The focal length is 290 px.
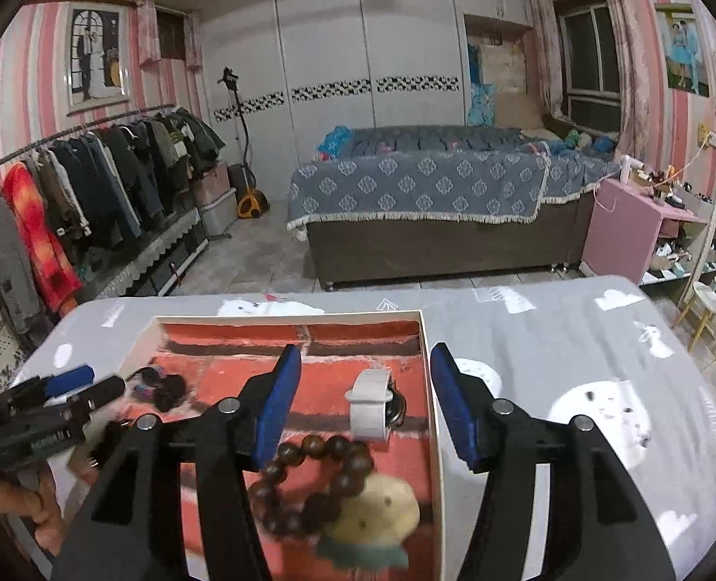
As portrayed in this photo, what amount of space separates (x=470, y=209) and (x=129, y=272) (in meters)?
1.993

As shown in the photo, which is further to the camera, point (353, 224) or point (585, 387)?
point (353, 224)

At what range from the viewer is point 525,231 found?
1.330 meters

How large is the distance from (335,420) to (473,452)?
0.577 feet

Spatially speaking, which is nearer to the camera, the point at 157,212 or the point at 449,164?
the point at 449,164

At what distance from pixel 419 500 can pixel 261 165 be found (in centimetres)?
353.4

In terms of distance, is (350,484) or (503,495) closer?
(503,495)

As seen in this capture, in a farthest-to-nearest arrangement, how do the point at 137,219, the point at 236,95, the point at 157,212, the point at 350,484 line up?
the point at 236,95 → the point at 157,212 → the point at 137,219 → the point at 350,484

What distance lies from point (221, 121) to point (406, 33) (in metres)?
2.328

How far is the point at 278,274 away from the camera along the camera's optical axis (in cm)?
189.8

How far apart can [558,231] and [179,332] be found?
1.717m

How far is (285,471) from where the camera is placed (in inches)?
7.08

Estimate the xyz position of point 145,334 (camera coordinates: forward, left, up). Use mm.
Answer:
(291, 266, -58)

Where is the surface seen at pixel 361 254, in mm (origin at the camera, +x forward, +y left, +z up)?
(1464, -15, 181)

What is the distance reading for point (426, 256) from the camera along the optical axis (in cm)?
144.9

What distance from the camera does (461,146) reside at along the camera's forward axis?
6.841 ft

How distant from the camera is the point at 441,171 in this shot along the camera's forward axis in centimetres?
120.0

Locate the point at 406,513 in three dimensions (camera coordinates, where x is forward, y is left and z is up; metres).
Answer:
(0.123, -0.026, -0.122)

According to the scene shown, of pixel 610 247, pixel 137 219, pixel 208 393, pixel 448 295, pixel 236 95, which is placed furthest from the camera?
pixel 236 95

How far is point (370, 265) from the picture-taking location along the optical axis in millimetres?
1500

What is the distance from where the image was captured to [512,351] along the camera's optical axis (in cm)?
24.2

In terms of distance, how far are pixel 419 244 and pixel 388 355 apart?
3.977 feet

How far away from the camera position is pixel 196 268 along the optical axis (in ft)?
6.901
